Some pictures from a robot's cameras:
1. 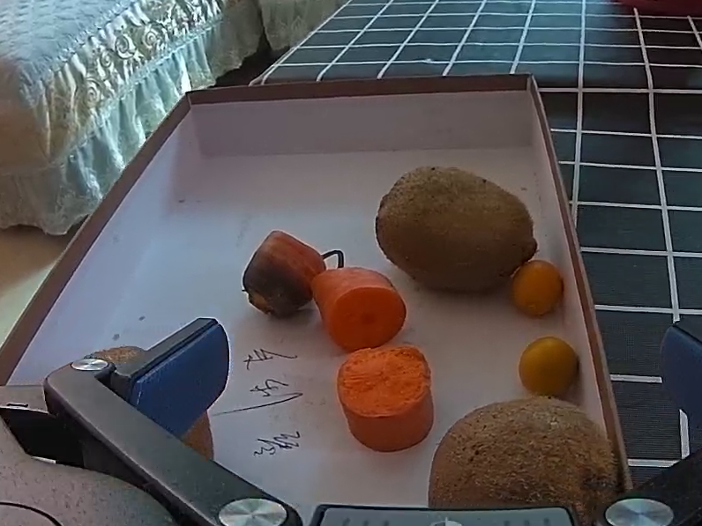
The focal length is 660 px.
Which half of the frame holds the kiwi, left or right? Right
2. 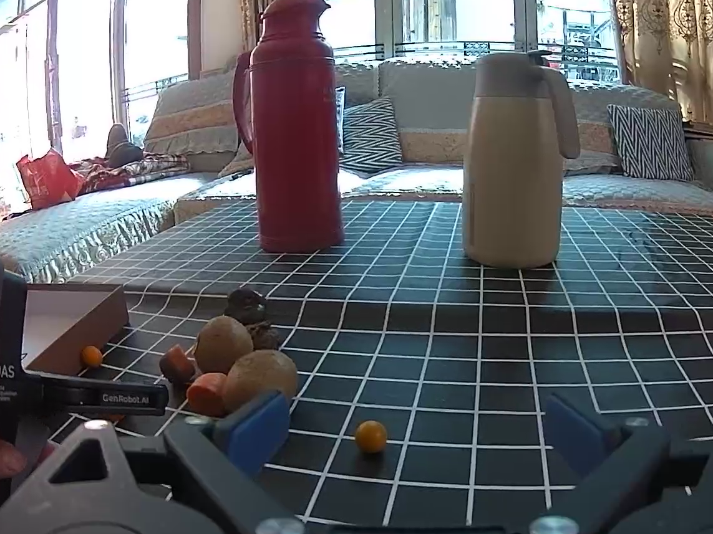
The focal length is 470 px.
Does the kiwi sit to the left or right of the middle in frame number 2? Left
